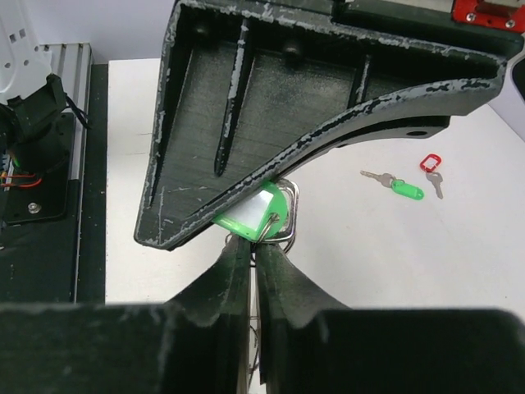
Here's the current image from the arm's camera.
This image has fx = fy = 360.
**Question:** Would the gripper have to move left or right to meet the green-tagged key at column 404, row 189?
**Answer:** right

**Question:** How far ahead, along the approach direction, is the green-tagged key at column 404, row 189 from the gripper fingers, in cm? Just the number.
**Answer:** 26.2

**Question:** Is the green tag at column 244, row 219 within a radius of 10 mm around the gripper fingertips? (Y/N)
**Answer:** N

